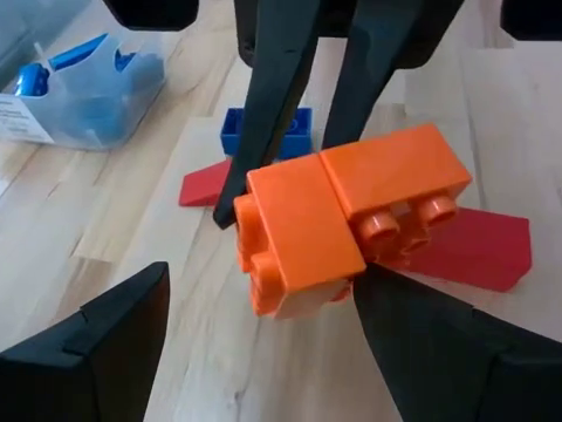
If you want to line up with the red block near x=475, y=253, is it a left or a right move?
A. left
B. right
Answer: B
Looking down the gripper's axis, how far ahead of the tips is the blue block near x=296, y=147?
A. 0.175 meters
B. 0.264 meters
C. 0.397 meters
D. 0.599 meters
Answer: A
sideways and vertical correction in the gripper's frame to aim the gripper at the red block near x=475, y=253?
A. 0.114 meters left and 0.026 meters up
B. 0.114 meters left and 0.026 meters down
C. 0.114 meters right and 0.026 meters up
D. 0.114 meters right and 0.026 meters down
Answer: D
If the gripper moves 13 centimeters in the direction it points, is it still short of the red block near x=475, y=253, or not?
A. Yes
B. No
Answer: B
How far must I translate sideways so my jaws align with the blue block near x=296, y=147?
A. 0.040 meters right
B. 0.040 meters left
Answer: A
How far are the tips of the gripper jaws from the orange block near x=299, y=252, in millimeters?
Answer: 24 millimeters
